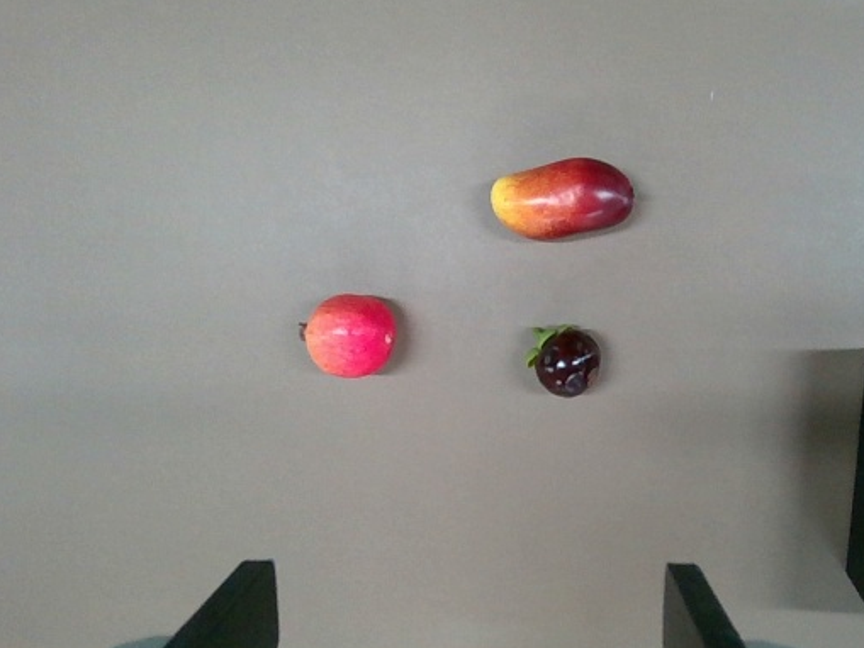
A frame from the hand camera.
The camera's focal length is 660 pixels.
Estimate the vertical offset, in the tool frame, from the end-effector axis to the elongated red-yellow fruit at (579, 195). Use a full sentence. The gripper's vertical error to the elongated red-yellow fruit at (579, 195), expressed in its own frame, is 154 millimeters up.
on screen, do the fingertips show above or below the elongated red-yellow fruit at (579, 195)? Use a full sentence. In the image, the fingertips are below the elongated red-yellow fruit at (579, 195).
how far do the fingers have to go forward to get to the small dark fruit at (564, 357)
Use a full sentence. Measured along the approach axis, the fingertips are short of the small dark fruit at (564, 357) by 413 millimeters.
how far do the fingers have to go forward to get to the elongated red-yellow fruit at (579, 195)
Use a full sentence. Measured along the approach axis, the fingertips are short of the elongated red-yellow fruit at (579, 195) by 396 millimeters.
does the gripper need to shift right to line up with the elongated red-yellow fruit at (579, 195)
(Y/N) Y
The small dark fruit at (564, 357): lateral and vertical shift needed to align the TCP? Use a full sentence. You point straight at the small dark fruit at (564, 357) after moving 56 millimeters to the right and 18 millimeters up.
